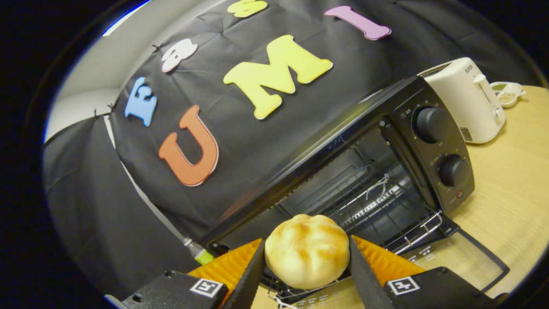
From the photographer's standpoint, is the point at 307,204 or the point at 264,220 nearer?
the point at 264,220

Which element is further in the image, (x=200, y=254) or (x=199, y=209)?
(x=199, y=209)

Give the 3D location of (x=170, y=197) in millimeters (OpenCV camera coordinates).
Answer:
(-504, 208, 725)

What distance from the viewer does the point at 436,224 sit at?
0.12 m

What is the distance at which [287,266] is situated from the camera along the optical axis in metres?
0.10

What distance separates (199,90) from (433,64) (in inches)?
38.19

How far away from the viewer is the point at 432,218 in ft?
0.43

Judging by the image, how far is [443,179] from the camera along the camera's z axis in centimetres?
11.2

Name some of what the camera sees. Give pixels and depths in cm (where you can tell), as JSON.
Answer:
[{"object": "small white dish", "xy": [506, 95]}, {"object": "black toaster oven", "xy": [417, 102], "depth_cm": 10.8}, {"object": "round golden bread bun", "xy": [306, 250], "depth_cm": 10.2}, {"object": "white toaster", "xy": [470, 100]}, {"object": "wooden table", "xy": [522, 179]}]

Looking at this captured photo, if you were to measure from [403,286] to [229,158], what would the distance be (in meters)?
0.63

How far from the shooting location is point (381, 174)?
11.20 inches

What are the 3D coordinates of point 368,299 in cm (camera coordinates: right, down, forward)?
(4.4, 8.5, 5.3)

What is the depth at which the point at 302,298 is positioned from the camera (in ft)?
0.56

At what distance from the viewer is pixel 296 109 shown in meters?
0.56

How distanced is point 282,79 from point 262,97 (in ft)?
0.33

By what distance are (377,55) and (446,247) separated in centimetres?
66.1

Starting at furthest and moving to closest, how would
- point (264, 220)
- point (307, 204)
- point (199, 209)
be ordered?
point (199, 209) → point (307, 204) → point (264, 220)

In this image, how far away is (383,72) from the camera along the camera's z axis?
46.4 cm
